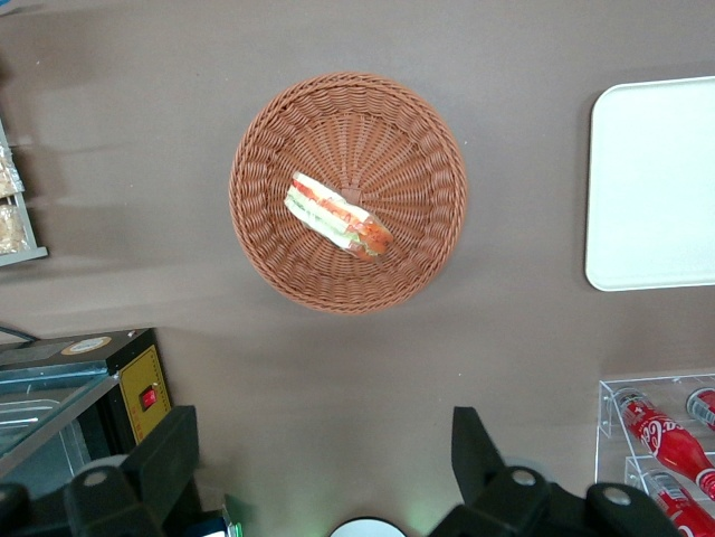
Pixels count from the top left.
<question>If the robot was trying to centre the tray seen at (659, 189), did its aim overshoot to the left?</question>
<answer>Yes</answer>
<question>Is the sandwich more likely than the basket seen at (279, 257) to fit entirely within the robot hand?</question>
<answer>Yes</answer>
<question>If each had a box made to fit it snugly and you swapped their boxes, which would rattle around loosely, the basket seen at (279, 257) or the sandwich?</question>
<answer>The sandwich</answer>
